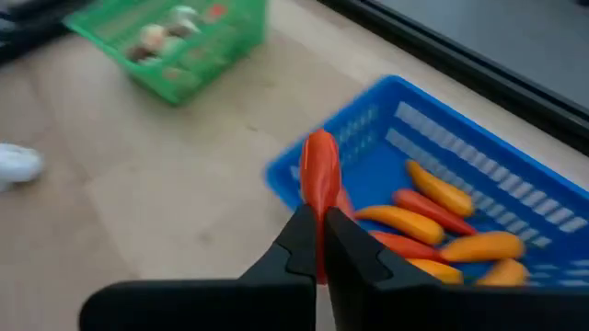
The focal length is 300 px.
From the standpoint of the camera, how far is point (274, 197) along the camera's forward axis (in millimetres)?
222

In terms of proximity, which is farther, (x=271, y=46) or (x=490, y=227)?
(x=271, y=46)

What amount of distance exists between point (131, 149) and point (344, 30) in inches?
9.37

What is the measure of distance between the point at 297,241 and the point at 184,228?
0.527 ft

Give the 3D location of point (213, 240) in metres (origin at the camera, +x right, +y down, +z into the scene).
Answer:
(-0.057, 0.051, 0.208)

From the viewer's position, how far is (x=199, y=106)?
0.896 ft

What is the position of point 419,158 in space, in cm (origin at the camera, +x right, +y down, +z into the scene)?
(8.9, -0.6, 21.5)

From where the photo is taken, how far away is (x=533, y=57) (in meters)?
0.281

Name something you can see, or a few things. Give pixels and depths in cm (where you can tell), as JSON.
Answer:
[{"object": "green basket", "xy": [175, 41]}, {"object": "red pepper", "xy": [320, 176], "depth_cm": 11.3}, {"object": "blue basket", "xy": [498, 175], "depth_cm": 17.5}]

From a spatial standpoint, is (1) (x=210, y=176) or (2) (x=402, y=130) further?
(1) (x=210, y=176)

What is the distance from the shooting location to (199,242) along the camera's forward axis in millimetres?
208

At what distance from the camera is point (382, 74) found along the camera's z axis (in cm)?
27.9

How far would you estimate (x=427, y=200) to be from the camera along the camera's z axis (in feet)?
0.648

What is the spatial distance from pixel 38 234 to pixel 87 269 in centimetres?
5.4

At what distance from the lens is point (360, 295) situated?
0.217 feet

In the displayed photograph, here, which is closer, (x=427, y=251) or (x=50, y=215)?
(x=427, y=251)

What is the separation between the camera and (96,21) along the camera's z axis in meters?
0.268

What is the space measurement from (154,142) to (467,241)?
246 millimetres
